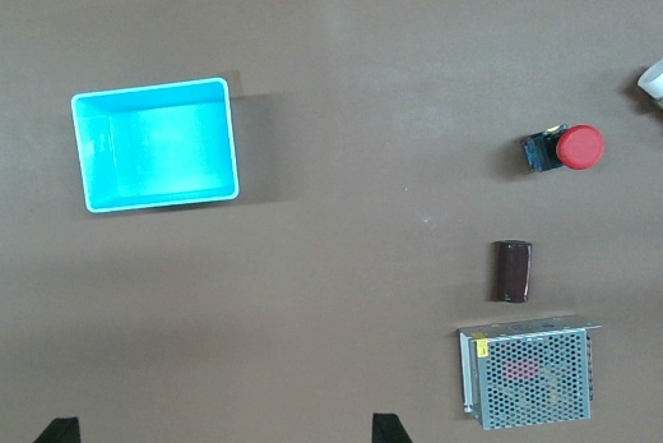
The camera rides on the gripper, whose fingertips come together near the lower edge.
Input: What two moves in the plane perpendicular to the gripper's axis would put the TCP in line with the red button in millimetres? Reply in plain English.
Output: 290 millimetres to the right and 119 millimetres up to line up with the red button.
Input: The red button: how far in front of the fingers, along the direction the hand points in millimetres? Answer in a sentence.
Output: It's 275 millimetres.
